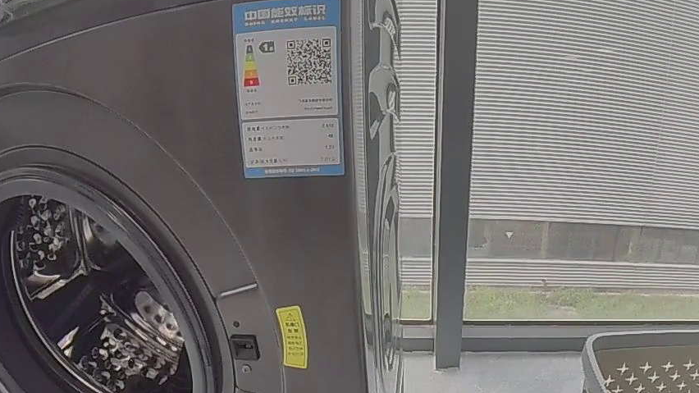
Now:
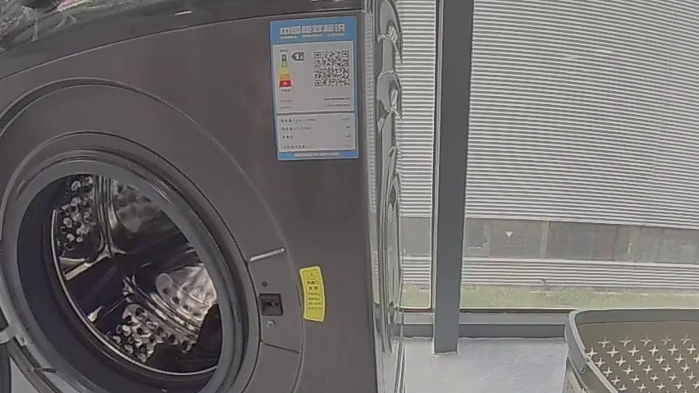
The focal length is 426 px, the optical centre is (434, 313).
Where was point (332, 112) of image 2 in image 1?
[311, 117]
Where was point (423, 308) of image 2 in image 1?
[424, 319]
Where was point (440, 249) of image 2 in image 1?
[442, 257]
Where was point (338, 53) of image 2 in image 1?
[317, 42]
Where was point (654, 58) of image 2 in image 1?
[667, 57]
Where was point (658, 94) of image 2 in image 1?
[671, 96]
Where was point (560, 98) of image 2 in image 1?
[569, 99]
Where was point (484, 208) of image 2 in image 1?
[484, 209]
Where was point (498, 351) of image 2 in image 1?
[502, 367]
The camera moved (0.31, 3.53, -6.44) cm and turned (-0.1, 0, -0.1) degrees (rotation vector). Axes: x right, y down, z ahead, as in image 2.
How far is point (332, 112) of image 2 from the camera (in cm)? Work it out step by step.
In image 1: (311, 117)
Lens distortion: too large to triangulate
Estimated depth ≈ 30.8 cm
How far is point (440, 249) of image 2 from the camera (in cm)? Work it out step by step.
In image 1: (442, 257)
Lens distortion: small
Without the rotation = (442, 257) rotated by (0.1, 0, 0.1) degrees = (442, 256)
Disparity in y = 256 - 249 = 7 px, too small to triangulate
Estimated depth ≈ 104.1 cm
